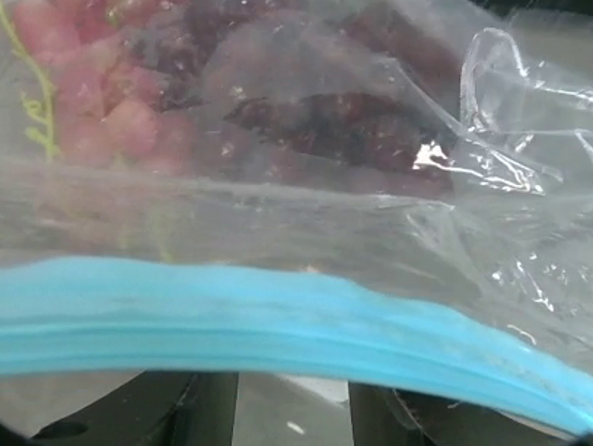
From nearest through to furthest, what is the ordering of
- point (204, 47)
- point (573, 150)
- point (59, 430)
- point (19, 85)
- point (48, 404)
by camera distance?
point (59, 430) < point (48, 404) < point (19, 85) < point (204, 47) < point (573, 150)

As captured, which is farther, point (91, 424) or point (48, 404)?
point (48, 404)

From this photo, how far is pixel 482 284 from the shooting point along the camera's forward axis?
25.3 cm

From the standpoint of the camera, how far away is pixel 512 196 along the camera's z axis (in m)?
0.27

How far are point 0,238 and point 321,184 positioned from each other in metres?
0.13

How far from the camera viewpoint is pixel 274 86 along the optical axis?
256 millimetres

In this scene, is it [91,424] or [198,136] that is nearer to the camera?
[91,424]

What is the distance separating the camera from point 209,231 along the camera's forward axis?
225mm

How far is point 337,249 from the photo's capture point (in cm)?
23.9

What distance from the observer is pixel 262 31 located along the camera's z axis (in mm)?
267

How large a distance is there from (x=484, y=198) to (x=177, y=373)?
202mm

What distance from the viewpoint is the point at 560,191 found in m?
0.28

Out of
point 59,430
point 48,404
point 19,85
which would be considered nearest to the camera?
point 59,430

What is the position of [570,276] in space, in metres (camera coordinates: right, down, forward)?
(0.128, 0.025, 0.265)

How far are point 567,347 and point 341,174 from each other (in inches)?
5.01

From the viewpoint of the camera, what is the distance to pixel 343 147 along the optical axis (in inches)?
10.09

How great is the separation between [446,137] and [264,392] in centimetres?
14.3

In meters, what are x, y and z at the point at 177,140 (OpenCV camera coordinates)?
(-0.050, -0.034, 0.240)

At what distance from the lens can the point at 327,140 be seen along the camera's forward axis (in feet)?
0.84

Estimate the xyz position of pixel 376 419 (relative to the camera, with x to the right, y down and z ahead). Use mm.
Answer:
(12, 30, 87)

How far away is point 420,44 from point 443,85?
0.03m

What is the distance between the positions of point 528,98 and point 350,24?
0.10 metres

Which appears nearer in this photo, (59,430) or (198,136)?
(59,430)
